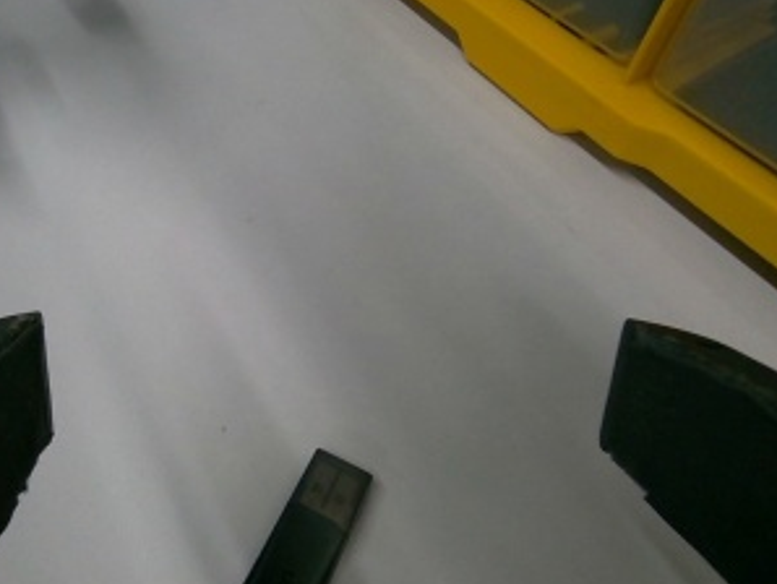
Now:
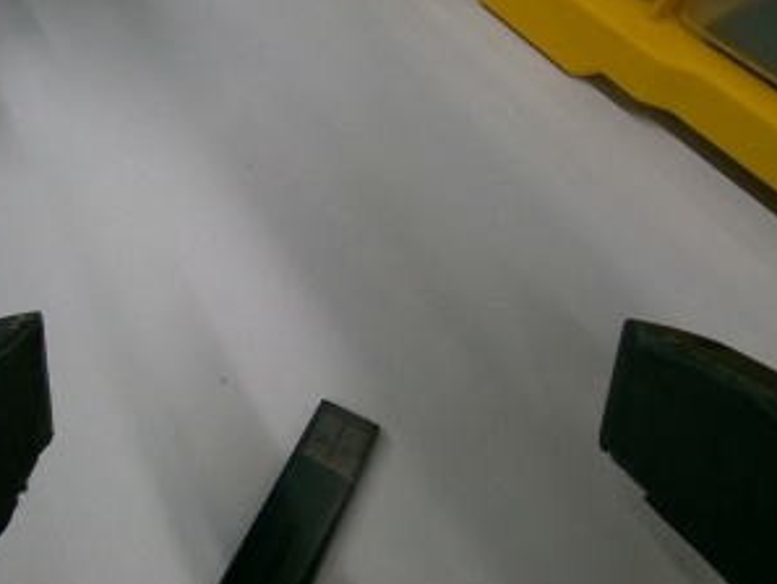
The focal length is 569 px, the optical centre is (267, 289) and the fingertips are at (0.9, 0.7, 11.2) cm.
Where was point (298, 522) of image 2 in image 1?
[294, 569]
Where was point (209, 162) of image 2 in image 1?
[211, 215]
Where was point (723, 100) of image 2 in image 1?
[694, 161]
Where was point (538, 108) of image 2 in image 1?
[523, 163]
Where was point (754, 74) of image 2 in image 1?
[722, 137]
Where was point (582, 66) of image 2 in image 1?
[564, 124]
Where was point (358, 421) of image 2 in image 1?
[352, 469]
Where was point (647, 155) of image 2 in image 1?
[628, 209]
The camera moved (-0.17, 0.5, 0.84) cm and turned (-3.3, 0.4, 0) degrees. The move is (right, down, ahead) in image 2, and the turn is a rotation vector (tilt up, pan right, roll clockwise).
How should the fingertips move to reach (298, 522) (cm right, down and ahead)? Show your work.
Match in image 1: (294, 569)
Lens distortion: small
With the camera's turn undone = (294, 569) rotated by (3.3, -0.4, 0) degrees = (289, 529)
Shift in x = 289 - 298 = -9 px, too small to triangulate
Depth ~ 12.5 cm
Right of the camera = (x - centre x) * depth / focal length = (298 - 267) * 12.5 / 569 = 0.7 cm
Down from the camera = (y - centre y) * depth / focal length = (522 - 289) * 12.5 / 569 = 5.1 cm
Offset = (right, down, depth) - fingertips = (0.7, 5.1, 12.5) - (0.9, 0.7, 11.2) = (-0.2, 4.4, 1.3) cm
Between the fingers? no
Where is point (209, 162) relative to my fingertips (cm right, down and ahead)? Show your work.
Match in image 1: (211, 215)
Lens distortion: small
With the camera's turn undone = (211, 215) rotated by (3.3, -0.4, 0) degrees = (206, 181)
Shift in y = 181 - 162 = 19 px
Pixels from centre = 181 - 289 = -108 px
Depth = (focal length * move down - pixels from centre * move ahead) / shift = (569 * 0.5 - (-108) * 0.84) / 19 = (284.5 - (-90.72)) / 19 = 375.22 / 19 = 19.7 cm
Right of the camera = (x - centre x) * depth / focal length = (209 - 267) * 19.7 / 569 = -2.0 cm
Down from the camera = (y - centre y) * depth / focal length = (162 - 289) * 19.7 / 569 = -4.4 cm
Offset = (right, down, depth) - fingertips = (-2.0, -4.4, 19.7) - (0.9, 0.7, 11.2) = (-2.9, -5.1, 8.5) cm
Between the fingers? no
